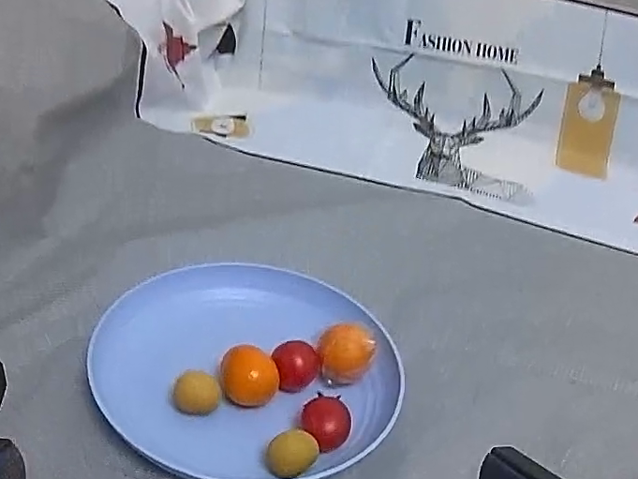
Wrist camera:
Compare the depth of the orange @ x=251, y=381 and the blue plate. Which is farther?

The blue plate

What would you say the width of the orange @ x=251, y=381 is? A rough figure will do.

Approximately 0.04m

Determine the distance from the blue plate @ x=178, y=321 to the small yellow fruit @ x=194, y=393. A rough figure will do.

Approximately 0.08m

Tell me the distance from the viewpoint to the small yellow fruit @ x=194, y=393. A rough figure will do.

Approximately 0.41m

